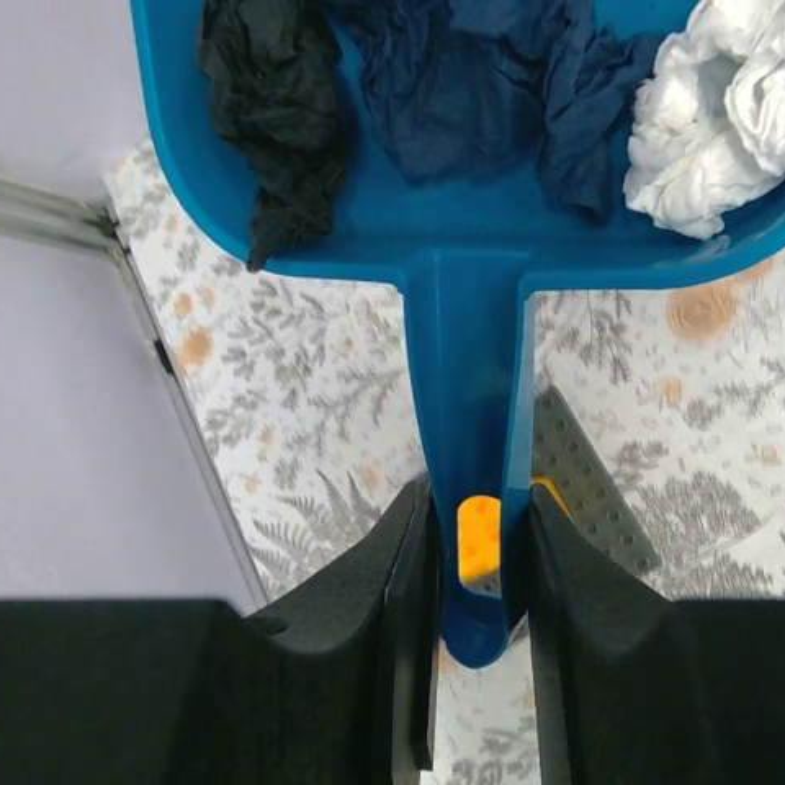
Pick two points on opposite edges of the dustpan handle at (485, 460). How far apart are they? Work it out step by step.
Physical size ≈ 1.8 cm
Edges: (427, 464), (530, 457)
Size in pixels = sqrt((530 - 427)^2 + (464 - 457)^2) = 103 px
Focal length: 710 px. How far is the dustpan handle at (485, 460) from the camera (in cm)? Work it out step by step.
Depth = focal length * physical size / size in pixels = 710 * 1.8 / 103 = 12.4 cm
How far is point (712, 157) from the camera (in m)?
0.11
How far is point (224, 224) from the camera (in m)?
0.12
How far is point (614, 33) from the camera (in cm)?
11.5
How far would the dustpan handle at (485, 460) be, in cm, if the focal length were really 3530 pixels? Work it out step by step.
Depth = focal length * physical size / size in pixels = 3530 * 1.8 / 103 = 61.7 cm
